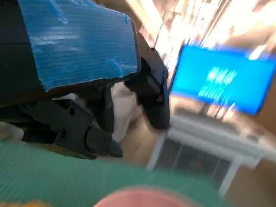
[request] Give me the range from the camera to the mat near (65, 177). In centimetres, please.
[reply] 36.0 centimetres.
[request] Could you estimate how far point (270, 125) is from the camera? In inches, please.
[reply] 125.8 inches.
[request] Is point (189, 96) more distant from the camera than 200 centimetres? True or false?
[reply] False.
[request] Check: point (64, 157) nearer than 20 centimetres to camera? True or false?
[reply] False.
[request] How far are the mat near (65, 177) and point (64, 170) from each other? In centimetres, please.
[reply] 1.9 centimetres.
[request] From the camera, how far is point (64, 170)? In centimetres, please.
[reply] 37.7 centimetres.
